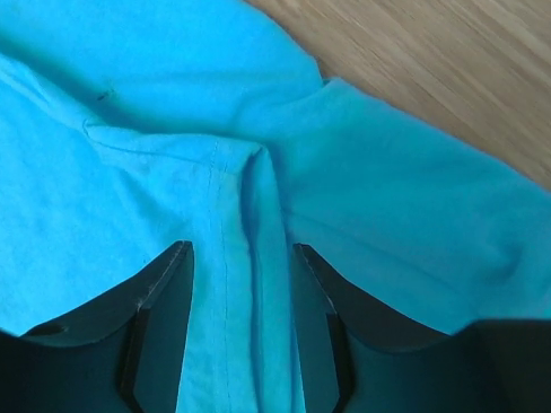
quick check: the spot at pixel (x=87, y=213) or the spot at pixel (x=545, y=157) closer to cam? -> The spot at pixel (x=545, y=157) sits closer.
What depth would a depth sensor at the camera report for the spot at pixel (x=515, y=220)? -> 16.4cm from the camera.
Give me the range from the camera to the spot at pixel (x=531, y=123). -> 16.6cm or so.
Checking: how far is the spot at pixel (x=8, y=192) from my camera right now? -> The depth is 21.8cm.
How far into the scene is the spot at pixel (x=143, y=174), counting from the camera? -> That's 18.2cm.
